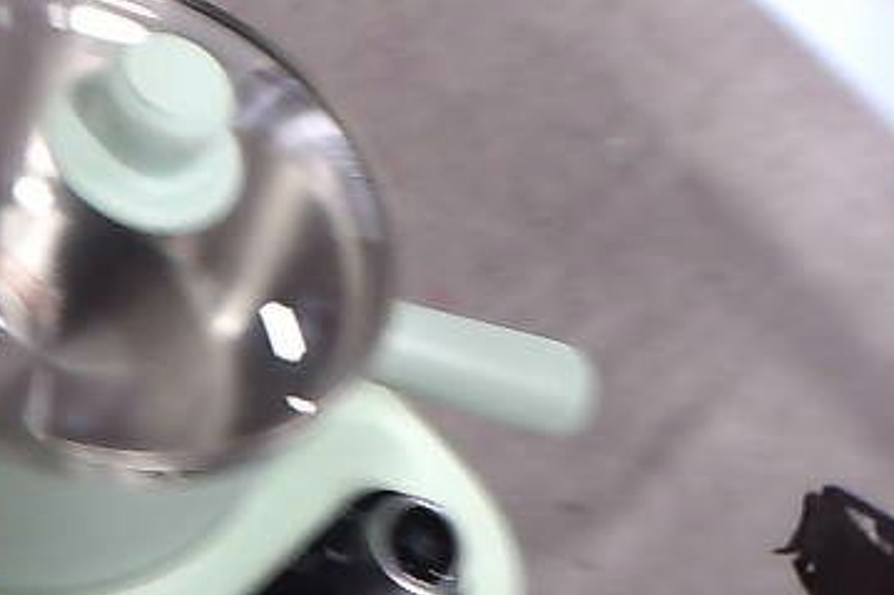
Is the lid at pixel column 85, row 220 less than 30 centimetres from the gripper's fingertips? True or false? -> true
